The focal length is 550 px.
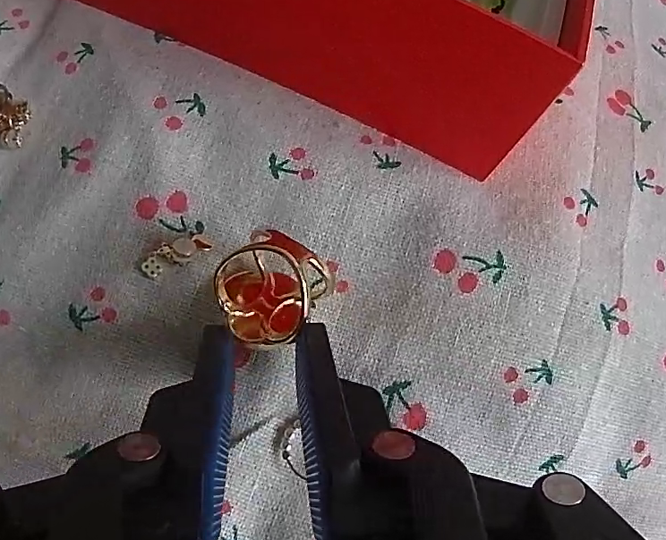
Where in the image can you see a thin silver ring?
(293, 444)

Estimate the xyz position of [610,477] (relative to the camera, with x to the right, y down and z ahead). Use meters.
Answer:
(0.079, 0.060, 0.134)

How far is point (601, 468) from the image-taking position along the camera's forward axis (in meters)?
0.13

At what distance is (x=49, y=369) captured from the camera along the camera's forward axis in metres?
0.12

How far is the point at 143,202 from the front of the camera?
0.442 ft

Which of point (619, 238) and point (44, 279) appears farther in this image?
point (619, 238)

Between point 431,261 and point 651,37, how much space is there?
0.14m

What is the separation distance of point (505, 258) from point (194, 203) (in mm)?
82

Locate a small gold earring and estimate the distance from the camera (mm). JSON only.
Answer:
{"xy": [169, 257], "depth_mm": 133}

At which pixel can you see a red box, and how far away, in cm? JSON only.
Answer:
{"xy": [264, 1], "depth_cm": 11.7}

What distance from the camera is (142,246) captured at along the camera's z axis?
0.13 m

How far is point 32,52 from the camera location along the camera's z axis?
0.14 metres

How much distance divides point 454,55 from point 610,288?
0.08 metres

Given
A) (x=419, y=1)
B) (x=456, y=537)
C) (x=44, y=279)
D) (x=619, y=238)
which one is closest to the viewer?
(x=456, y=537)

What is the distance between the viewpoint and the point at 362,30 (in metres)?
0.12

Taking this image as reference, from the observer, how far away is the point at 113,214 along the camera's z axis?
13.3 cm

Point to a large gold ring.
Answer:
(261, 304)

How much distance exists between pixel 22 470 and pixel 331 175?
0.354 feet

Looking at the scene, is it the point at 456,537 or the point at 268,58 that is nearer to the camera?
the point at 456,537

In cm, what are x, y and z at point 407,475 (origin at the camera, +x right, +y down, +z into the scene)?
(1.1, 2.9, 7.5)

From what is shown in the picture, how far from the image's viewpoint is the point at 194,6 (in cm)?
12.9
